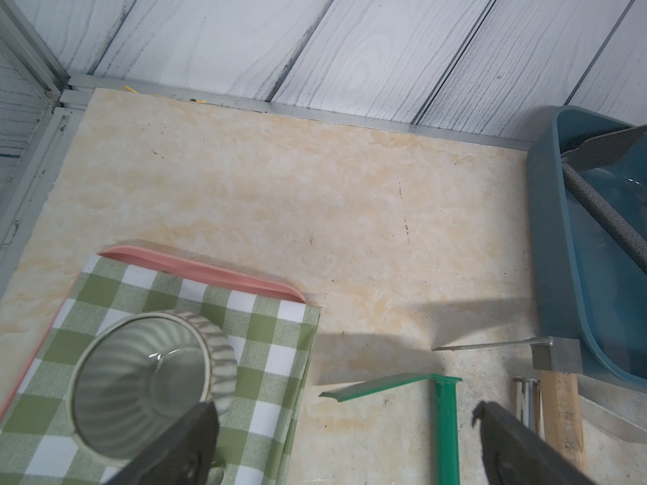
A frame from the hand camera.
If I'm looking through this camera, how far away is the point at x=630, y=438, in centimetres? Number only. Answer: 26
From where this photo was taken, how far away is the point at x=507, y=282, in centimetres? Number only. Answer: 33
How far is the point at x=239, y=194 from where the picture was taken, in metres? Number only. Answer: 0.33
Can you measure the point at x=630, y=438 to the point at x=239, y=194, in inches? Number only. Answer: 20
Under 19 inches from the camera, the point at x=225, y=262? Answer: Yes.
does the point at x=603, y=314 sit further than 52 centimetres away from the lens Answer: No.
